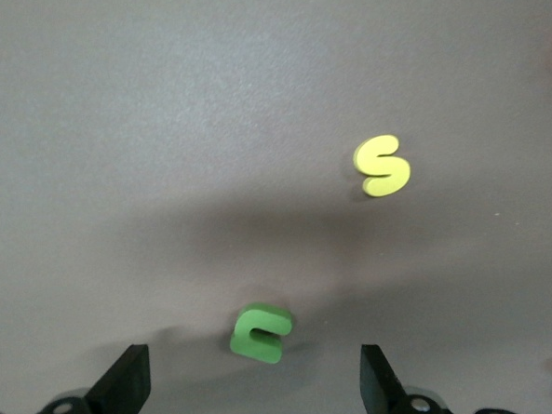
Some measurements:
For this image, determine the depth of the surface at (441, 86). I'd estimate 153 mm.
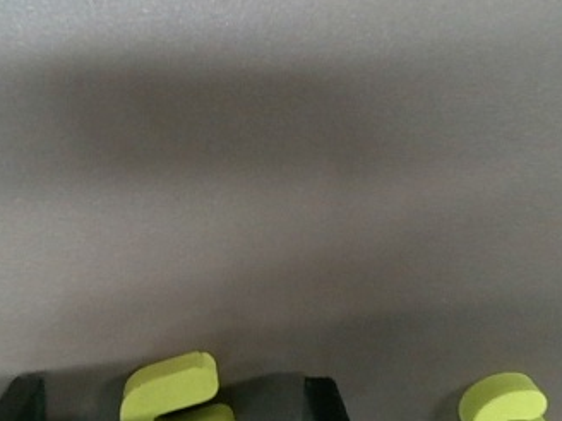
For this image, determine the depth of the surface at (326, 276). I'd estimate 154 mm.
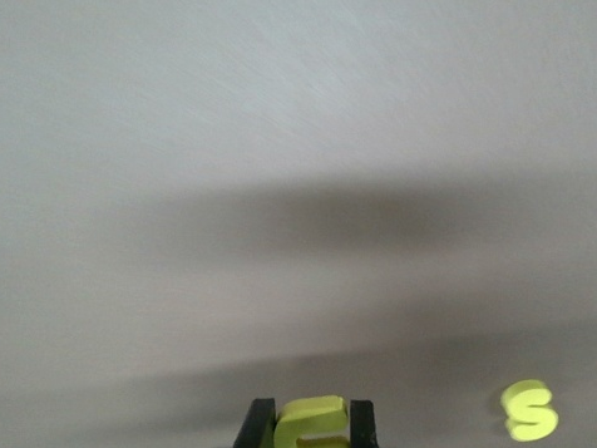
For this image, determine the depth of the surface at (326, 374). I'd estimate 204 mm.
